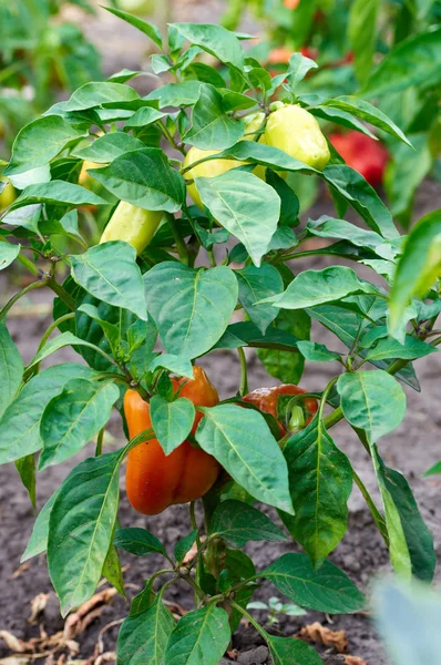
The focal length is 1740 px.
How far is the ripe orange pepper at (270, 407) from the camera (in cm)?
124.7
